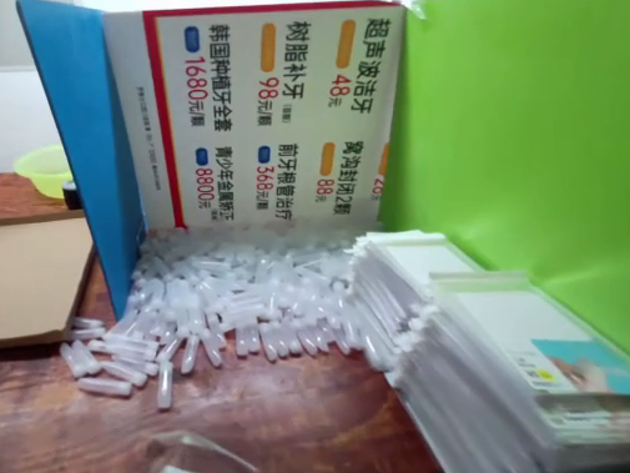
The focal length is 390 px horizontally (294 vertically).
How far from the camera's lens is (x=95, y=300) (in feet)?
2.217

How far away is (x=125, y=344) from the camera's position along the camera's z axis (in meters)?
0.583

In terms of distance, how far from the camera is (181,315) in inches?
25.41

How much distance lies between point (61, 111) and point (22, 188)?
93.6 cm

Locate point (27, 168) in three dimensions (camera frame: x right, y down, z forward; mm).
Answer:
(-825, -248, 955)

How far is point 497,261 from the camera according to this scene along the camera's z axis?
23.33 inches

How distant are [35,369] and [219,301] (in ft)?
0.987

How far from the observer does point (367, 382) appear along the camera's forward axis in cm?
62.7

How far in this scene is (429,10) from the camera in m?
0.548

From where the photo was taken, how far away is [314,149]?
78.4 centimetres

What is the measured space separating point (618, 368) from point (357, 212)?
57.3 cm

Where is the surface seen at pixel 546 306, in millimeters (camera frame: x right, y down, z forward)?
(218, 85, 491)

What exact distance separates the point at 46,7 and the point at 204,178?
49.9cm

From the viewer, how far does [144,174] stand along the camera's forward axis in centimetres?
73.6

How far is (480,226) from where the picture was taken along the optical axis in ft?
1.974

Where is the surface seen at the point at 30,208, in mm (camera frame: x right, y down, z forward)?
(-789, -92, 944)

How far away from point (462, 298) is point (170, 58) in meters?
0.604
